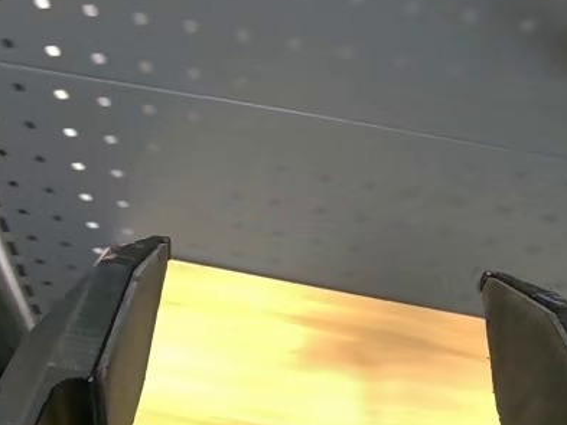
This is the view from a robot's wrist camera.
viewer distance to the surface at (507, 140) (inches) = 10.3
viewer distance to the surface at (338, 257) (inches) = 13.1
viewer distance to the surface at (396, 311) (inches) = 13.6
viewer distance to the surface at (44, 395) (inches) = 3.1
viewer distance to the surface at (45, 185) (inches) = 13.3
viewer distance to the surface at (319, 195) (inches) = 11.9
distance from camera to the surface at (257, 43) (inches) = 10.0
